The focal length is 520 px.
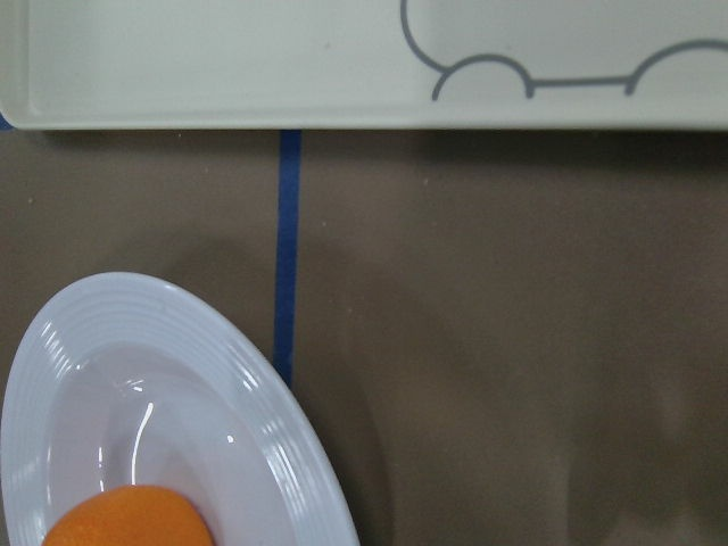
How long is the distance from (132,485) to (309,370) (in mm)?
118

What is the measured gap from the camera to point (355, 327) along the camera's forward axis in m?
0.193

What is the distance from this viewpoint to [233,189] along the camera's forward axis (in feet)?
0.719

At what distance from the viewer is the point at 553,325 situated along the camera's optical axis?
15.7 cm

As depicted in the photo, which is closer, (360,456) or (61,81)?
(360,456)

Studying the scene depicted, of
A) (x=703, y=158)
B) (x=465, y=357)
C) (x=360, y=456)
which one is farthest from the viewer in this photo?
(x=360, y=456)

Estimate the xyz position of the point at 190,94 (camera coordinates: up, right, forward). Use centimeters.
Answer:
(7.6, -7.5, 22.5)

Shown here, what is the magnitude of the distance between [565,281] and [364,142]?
0.083 m

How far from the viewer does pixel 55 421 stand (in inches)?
9.87

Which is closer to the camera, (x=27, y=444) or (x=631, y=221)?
(x=631, y=221)

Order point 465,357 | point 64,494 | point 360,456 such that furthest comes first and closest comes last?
point 64,494
point 360,456
point 465,357

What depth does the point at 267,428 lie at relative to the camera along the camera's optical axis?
0.173m

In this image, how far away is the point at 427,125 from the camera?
0.163 metres

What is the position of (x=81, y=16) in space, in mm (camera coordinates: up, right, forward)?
(128, -143, 263)

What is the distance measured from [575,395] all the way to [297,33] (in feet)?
0.516

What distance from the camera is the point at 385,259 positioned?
18.4 cm

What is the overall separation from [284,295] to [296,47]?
3.70 inches

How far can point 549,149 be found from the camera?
0.153 metres

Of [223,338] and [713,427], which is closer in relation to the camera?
[713,427]

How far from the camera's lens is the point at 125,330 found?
0.703ft

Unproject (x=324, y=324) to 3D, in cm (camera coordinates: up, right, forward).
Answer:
(-2.0, -1.5, 20.0)

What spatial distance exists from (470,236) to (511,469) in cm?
7.5

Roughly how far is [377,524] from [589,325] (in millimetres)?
108
